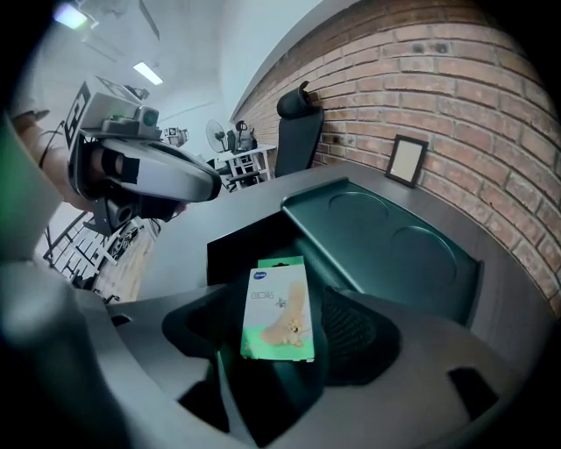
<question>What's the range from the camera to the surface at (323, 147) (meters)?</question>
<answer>0.702</answer>
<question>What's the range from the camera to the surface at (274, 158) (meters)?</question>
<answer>1.380</answer>
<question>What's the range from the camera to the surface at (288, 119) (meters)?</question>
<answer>0.722</answer>
